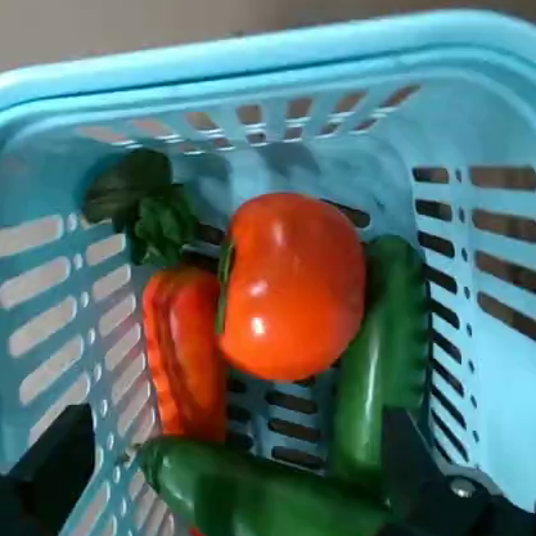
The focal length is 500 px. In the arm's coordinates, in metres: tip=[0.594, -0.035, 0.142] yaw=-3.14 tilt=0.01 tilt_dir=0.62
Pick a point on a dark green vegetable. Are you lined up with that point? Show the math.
Dark green vegetable: pixel (135, 196)
Going straight down, the gripper lands at: (249, 347)
Error right in the picture ≈ -0.056 m
Error up in the picture ≈ 0.064 m
Picture right, in the arm's axes = (cos(yaw), sin(yaw)) = (cos(-3.14), sin(-3.14)) = (-1.000, -0.002)
Picture up, in the arm's axes = (-sin(yaw), cos(yaw)) = (0.002, -1.000)
Move = error right × picture right + error up × picture up = -0.056 × (-1.000, -0.002) + 0.064 × (0.002, -1.000) = (0.056, -0.064) m
Goal = tip + move = (0.594, -0.035) + (0.056, -0.064) = (0.650, -0.099) m
Distance to move = √(0.056² + (-0.064)²) = 0.085 m
Lined up (within 0.02 m)? 0.085 ≥ 0.02, so no
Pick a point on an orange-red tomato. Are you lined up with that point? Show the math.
Orange-red tomato: pixel (296, 280)
Going straight down, the gripper lands at: (249, 347)
Error right in the picture ≈ 0.020 m
Error up in the picture ≈ 0.029 m
Picture right, in the arm's axes = (cos(yaw), sin(yaw)) = (cos(-3.14), sin(-3.14)) = (-1.000, -0.002)
Picture up, in the arm's axes = (-sin(yaw), cos(yaw)) = (0.002, -1.000)
Move = error right × picture right + error up × picture up = 0.020 × (-1.000, -0.002) + 0.029 × (0.002, -1.000) = (-0.020, -0.029) m
Goal = tip + move = (0.594, -0.035) + (-0.020, -0.029) = (0.574, -0.064) m
Distance to move = √((-0.020)² + (-0.029)²) = 0.035 m
Lined up (within 0.02 m)? 0.035 ≥ 0.02, so no
